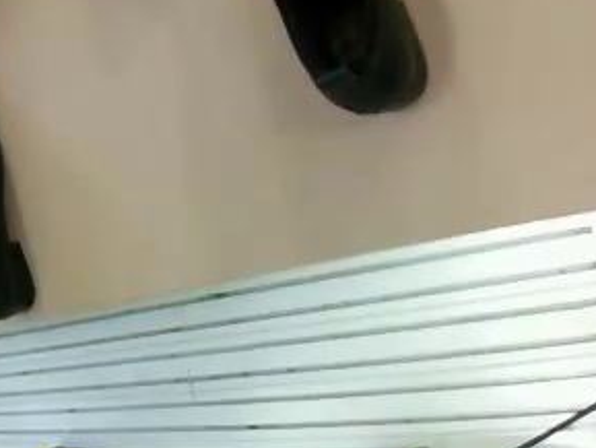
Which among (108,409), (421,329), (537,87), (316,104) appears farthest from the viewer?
(108,409)

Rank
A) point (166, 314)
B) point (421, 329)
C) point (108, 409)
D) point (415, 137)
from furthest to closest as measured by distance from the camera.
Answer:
point (108, 409) > point (166, 314) > point (421, 329) > point (415, 137)

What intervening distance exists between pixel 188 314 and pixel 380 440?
0.264 meters

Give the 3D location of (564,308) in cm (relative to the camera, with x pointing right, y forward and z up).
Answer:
(23.2, 62.1, -6.7)

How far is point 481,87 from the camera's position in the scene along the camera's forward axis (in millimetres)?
511

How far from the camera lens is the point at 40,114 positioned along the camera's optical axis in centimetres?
74.6

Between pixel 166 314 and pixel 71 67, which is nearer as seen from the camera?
pixel 71 67

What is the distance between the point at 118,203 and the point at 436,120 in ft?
1.051

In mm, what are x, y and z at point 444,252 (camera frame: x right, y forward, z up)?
(134, 677, -24)

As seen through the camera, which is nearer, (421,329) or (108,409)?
(421,329)

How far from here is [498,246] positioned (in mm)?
651

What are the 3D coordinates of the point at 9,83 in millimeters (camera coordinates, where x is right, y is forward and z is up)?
(-308, 769, 160)

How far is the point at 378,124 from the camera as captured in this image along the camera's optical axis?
1.819 feet

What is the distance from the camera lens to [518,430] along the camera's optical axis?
25.44 inches

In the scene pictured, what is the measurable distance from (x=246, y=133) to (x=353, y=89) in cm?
16.6

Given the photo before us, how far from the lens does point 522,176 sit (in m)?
0.502

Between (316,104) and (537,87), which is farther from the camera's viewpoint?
(316,104)

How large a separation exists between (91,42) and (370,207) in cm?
32.8

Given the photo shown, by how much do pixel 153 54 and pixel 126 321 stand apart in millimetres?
373

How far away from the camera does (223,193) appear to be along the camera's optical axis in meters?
0.633

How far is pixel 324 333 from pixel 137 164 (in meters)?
0.250

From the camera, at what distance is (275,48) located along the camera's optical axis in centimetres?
59.3

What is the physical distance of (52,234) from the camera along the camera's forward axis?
75.2 cm
